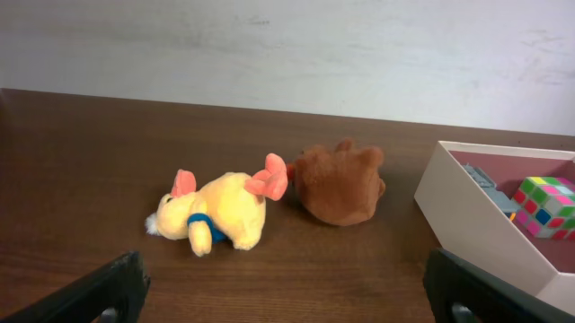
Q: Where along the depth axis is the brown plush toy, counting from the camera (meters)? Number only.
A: 0.326
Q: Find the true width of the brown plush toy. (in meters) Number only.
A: 0.097
